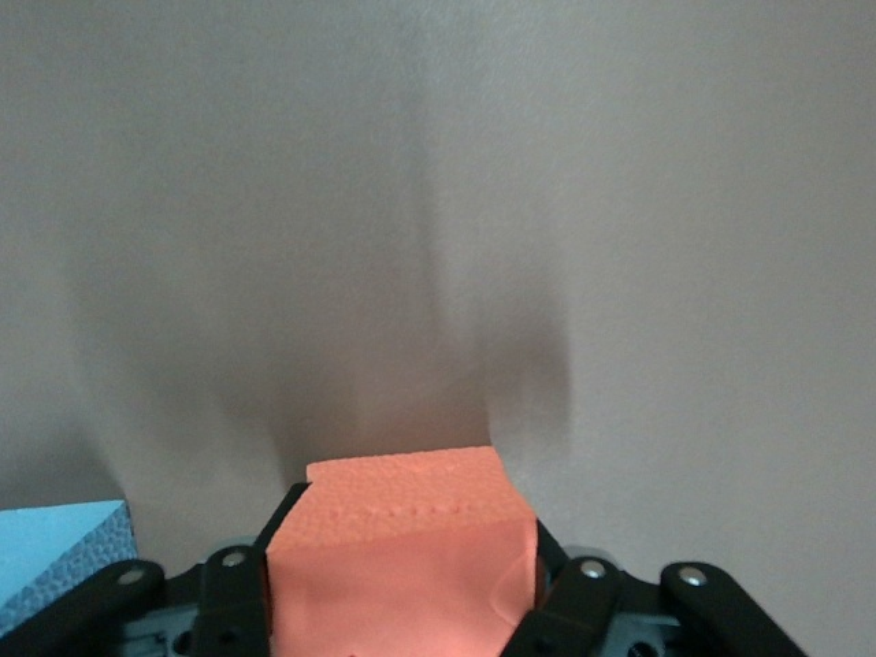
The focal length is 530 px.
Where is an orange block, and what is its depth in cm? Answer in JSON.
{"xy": [403, 555], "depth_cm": 11.4}
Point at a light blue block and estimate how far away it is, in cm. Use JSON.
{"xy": [52, 546], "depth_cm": 14.2}
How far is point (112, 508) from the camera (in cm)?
16.2
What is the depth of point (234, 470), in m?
0.168
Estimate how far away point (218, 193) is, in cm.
15.7
